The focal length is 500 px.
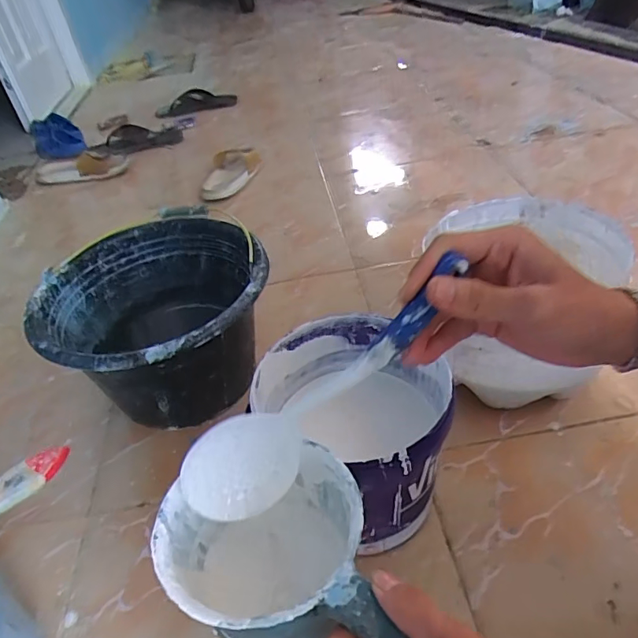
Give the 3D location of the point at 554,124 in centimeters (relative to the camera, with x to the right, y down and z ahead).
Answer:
(62.5, -51.7, 132.8)

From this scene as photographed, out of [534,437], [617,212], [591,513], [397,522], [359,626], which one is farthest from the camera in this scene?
[617,212]

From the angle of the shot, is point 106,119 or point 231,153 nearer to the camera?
point 231,153

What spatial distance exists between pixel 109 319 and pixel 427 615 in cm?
62.0

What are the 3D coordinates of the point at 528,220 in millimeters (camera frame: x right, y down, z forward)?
(293, -138, 704)

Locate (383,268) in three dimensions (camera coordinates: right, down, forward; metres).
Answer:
(0.119, -0.093, 0.928)

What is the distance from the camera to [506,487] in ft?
1.864

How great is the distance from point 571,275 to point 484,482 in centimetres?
35.7

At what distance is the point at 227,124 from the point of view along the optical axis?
1.605 m

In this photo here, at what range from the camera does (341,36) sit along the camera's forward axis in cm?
240.4

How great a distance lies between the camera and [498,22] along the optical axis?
233.7 centimetres

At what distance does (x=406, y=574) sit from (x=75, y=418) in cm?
50.0

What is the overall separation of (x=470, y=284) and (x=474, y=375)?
1.041 feet

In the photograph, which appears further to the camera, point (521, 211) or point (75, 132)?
point (75, 132)

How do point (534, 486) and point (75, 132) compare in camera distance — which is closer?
point (534, 486)

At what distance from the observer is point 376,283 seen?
893mm

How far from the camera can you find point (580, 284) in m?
0.293

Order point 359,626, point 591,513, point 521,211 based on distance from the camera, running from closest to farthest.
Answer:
point 359,626 < point 591,513 < point 521,211

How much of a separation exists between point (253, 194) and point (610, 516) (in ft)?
3.032

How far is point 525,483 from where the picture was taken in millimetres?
570

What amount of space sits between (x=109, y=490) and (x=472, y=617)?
1.438 feet

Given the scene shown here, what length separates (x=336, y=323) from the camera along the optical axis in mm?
543

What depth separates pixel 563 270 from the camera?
29.4 centimetres
